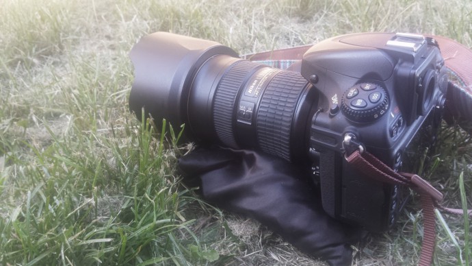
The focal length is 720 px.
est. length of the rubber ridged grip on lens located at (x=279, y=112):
7.0 cm
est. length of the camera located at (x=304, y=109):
24.4 cm
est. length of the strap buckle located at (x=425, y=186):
3.6 cm
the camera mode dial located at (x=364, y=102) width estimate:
3.5 cm
